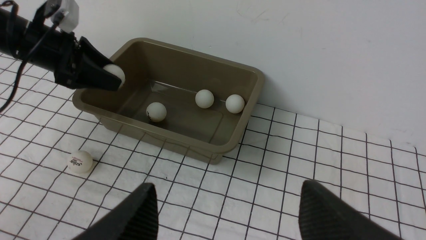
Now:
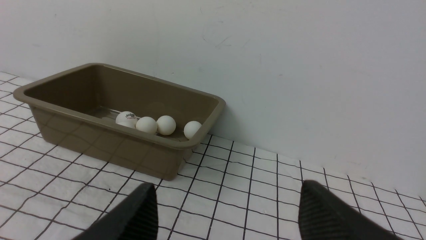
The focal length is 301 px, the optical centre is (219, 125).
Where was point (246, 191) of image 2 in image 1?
[284, 170]
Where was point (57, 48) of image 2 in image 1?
[97, 23]
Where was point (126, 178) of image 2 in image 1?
[179, 164]
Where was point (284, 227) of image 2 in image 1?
hidden
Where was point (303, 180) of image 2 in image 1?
[342, 152]
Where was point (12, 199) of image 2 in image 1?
[94, 196]
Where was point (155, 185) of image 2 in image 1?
[203, 170]
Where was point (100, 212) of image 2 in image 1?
[161, 202]
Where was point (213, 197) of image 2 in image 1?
[254, 180]
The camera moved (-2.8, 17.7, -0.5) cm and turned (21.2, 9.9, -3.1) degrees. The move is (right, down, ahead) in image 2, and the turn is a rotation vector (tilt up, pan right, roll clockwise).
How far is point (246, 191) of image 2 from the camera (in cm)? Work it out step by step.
Match in image 1: (284, 170)
Lens distortion: small
With the camera's turn undone = (284, 170) rotated by (-21.2, -9.9, 3.1) degrees = (230, 297)
Disparity in y = 297 - 191 = 106 px
Pixels from centre = 297 - 125 = 172 px
Depth = (focal length * move down - pixels from centre * move ahead) / disparity = (301 * 17.7 - 172 * (-0.5)) / 106 = (5327.7 - (-86)) / 106 = 5413.7 / 106 = 51.1 cm
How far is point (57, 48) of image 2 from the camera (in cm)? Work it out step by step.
Match in image 1: (97, 23)
Lens distortion: small
With the camera's turn undone = (97, 23) rotated by (-21.2, -9.9, 3.1) degrees = (44, 127)
Disparity in y = 127 - 48 = 79 px
Pixels from centre = 127 - 125 = 2 px
Depth = (focal length * move down - pixels from centre * move ahead) / disparity = (301 * 17.7 - 2 * (-0.5)) / 79 = (5327.7 - (-1)) / 79 = 5328.7 / 79 = 67.5 cm
